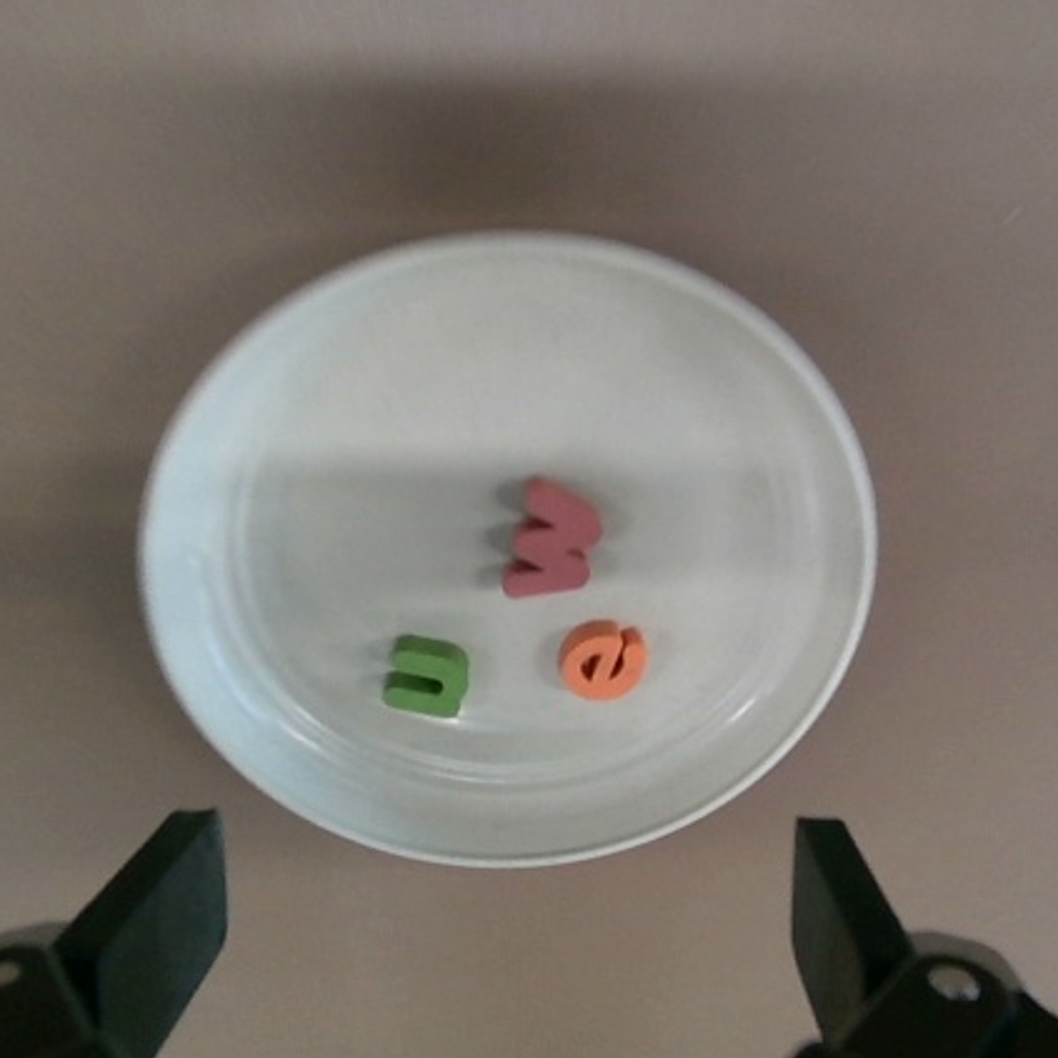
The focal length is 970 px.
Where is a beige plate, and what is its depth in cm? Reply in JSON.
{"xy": [276, 418], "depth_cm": 25.6}
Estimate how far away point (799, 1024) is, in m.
0.390
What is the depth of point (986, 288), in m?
0.263
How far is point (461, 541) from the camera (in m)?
0.280
